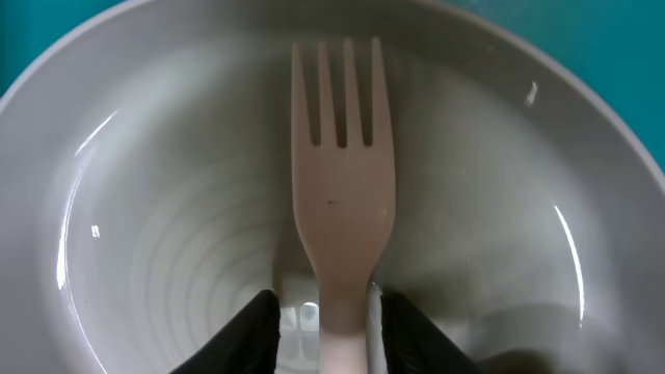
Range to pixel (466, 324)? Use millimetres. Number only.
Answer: 95
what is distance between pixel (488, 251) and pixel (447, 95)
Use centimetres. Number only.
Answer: 4.2
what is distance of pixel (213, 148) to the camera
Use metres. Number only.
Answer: 0.091
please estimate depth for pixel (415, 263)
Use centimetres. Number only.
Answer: 9.2
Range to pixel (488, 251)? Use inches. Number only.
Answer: 3.4
